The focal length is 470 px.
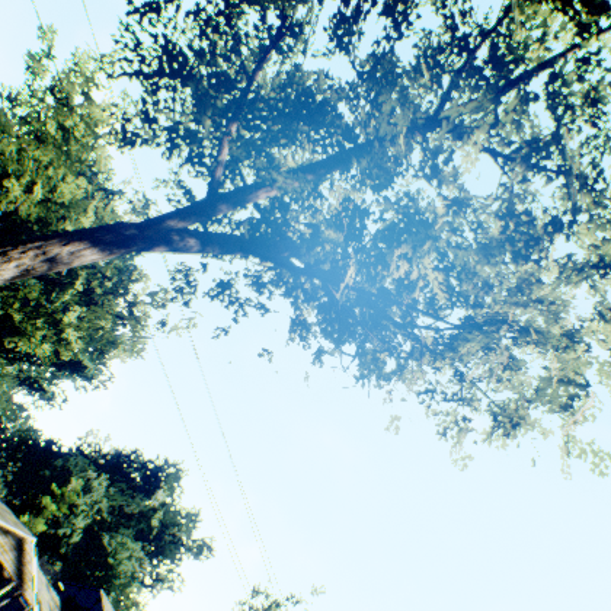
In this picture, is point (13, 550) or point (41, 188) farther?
point (13, 550)

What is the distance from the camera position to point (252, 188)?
26.0 feet

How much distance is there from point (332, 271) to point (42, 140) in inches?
1084

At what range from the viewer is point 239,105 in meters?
7.60

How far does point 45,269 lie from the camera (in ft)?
21.2

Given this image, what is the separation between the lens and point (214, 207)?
768cm

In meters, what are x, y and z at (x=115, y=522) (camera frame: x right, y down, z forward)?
(-27.59, 32.29, 69.54)

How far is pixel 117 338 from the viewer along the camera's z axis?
209 feet

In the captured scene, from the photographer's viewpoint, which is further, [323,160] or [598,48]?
[323,160]

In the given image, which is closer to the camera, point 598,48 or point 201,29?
point 598,48

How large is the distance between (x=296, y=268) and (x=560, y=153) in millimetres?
4731

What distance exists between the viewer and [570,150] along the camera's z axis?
24.1ft

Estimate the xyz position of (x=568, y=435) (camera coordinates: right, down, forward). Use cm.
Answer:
(812, 402, 1329)

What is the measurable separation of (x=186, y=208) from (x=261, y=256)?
5.84ft

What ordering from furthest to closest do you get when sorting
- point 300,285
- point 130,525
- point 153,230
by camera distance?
1. point 130,525
2. point 300,285
3. point 153,230

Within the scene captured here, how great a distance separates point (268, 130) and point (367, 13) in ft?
6.71

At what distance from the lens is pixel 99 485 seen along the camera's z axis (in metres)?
70.5

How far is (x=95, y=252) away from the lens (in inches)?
270

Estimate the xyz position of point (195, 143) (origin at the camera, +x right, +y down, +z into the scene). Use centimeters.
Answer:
(-143, -216, 669)

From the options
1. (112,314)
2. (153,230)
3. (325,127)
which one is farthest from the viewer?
(112,314)

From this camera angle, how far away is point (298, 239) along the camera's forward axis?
1293 cm

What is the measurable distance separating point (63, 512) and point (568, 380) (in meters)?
67.4

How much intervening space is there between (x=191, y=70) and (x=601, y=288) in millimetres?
7603
